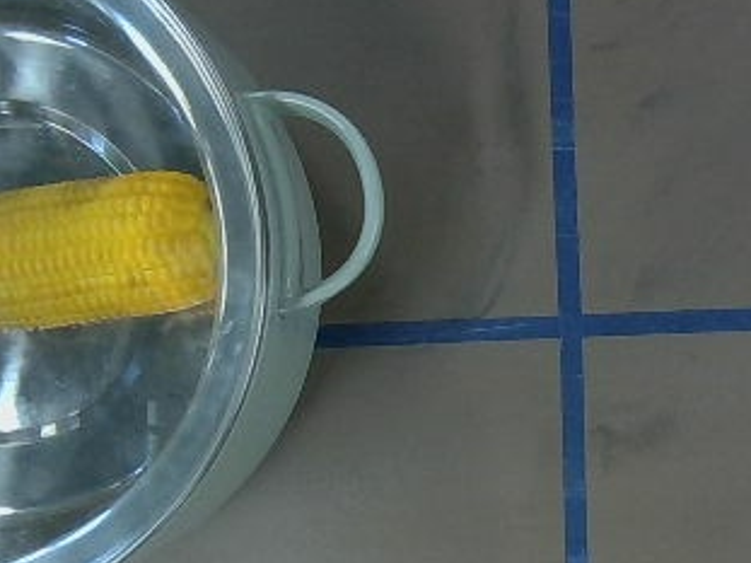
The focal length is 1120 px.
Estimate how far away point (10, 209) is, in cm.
39.1
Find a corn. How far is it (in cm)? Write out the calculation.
Position in the image: (119, 247)
Edge pixels: (61, 184), (78, 321)
Span in pixels = √((78 − 61)² + (321 − 184)²) = 138 px
True span ≈ 4.8 cm
Depth = focal length × true span / span in pixels = 1120 × 4.8 / 138 = 39.0 cm
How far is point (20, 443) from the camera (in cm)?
44.5
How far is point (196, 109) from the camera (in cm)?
35.0
